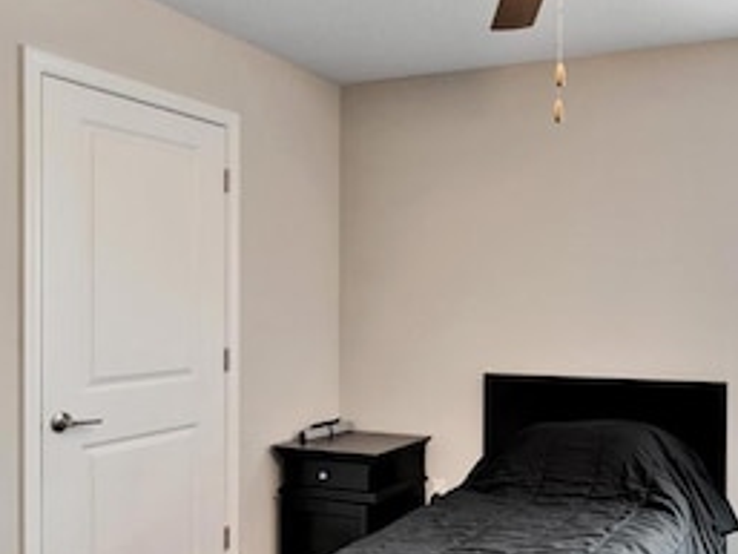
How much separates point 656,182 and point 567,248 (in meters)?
0.51

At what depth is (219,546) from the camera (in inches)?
135

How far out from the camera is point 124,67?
10.2 ft

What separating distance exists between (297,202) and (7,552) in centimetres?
185

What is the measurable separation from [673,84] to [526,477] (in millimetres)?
1796

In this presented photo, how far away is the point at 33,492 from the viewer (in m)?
2.78

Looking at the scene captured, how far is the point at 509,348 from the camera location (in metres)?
3.55

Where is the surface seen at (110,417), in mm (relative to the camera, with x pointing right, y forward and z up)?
(-856, 3018, -508)

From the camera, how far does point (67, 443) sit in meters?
2.89

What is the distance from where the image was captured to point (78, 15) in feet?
9.71

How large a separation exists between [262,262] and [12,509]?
139 cm

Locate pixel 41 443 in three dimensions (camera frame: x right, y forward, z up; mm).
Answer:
(-996, 2805, -548)

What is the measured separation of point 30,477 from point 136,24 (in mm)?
1629

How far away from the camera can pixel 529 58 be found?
352 cm

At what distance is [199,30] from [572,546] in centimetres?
250

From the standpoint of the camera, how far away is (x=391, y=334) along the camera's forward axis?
12.9ft

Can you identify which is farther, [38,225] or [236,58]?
[236,58]

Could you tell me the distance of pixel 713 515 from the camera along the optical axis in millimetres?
2710

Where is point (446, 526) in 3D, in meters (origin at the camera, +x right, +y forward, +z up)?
(0.27, 2.50, -0.83)

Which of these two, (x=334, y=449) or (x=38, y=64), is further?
(x=334, y=449)

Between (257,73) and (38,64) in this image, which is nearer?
(38,64)
